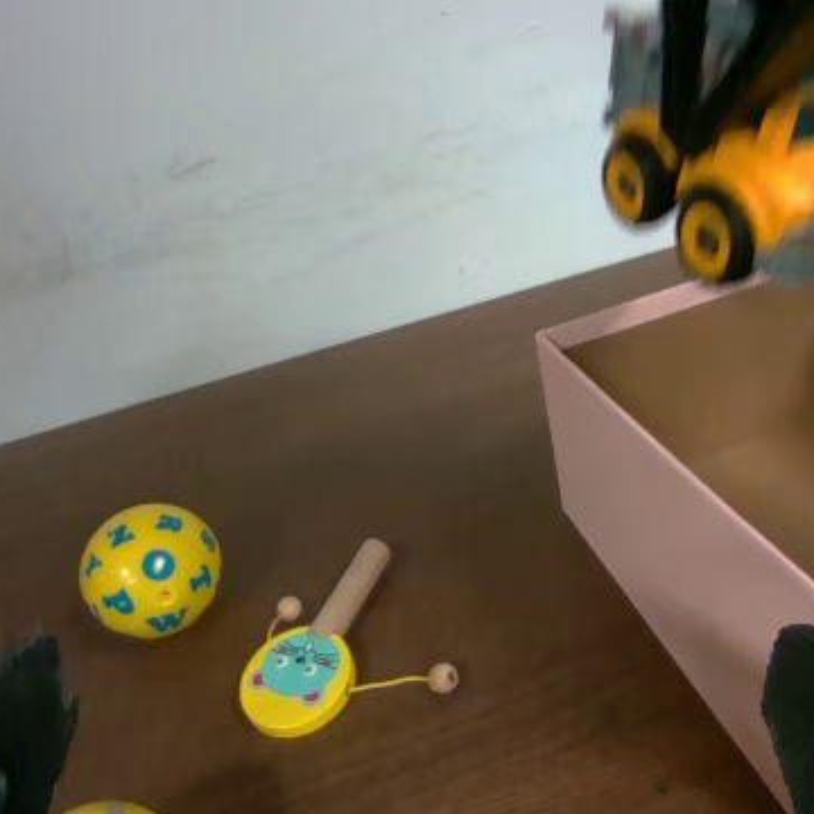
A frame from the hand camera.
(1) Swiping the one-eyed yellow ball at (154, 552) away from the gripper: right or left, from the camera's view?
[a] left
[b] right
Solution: a
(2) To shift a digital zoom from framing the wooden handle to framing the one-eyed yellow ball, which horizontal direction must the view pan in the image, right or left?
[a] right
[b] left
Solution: b
